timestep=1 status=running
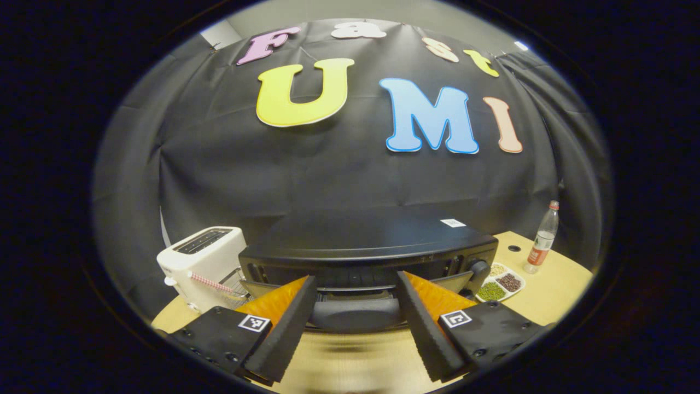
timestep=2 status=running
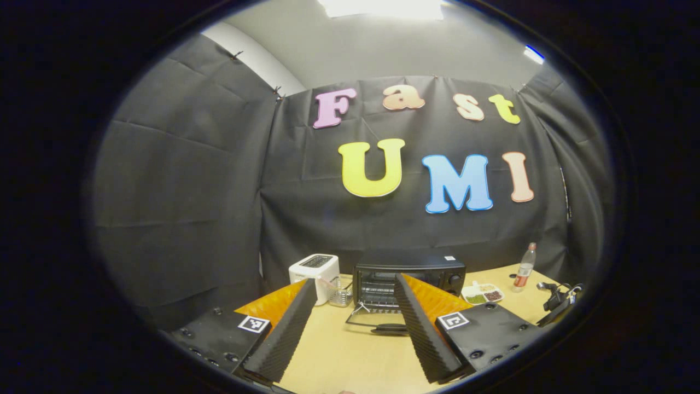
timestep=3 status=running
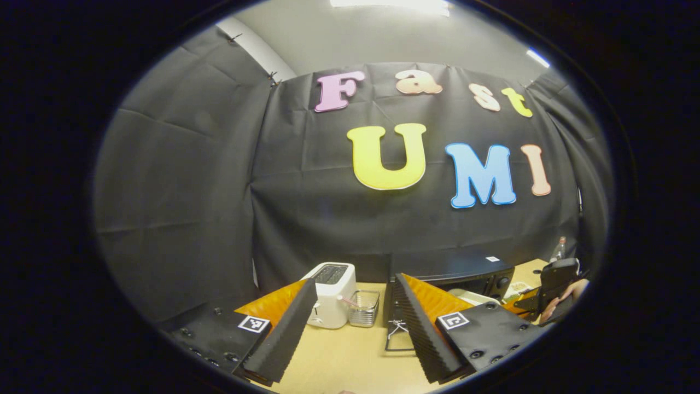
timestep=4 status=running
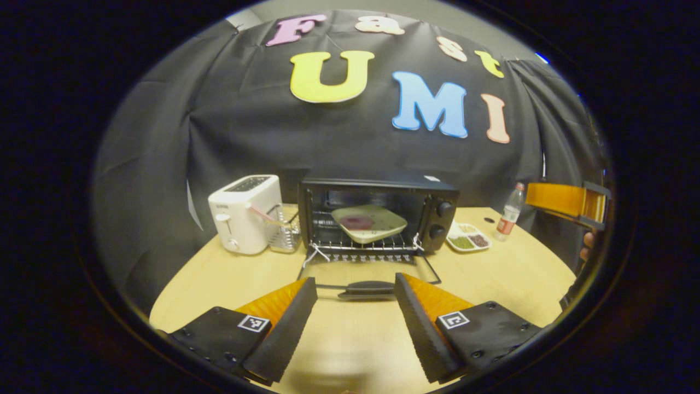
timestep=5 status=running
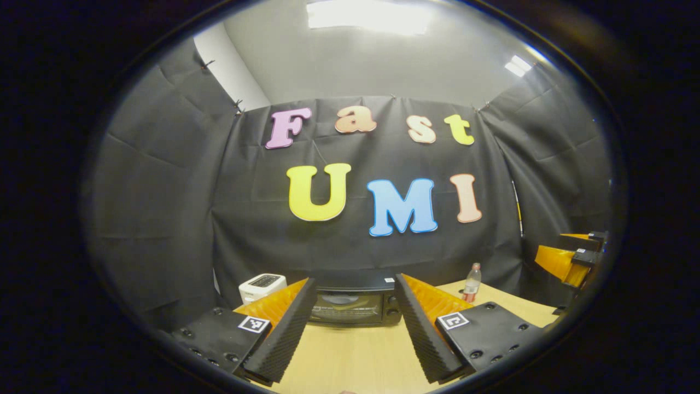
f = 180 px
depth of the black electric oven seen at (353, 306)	47.5 cm
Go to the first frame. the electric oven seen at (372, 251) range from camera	18.5 cm
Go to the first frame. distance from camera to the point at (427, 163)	48.1 cm
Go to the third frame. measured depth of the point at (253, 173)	81.2 cm
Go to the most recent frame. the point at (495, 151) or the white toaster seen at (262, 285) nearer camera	the white toaster seen at (262, 285)
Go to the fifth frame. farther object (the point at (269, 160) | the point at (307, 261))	the point at (269, 160)
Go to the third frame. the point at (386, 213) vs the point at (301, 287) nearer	the point at (301, 287)
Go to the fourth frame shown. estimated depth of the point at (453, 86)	52.3 cm
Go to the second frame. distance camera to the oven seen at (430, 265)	44.8 cm
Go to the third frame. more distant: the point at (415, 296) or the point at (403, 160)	the point at (403, 160)
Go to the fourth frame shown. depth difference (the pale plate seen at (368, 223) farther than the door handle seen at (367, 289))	15.0 cm
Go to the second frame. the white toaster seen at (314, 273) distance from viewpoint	52.3 cm
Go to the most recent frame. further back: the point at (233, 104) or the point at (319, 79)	the point at (319, 79)
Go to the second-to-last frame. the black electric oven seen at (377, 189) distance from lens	34.0 cm
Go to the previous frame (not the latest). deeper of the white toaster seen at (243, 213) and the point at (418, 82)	the point at (418, 82)
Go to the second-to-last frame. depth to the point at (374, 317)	23.9 cm
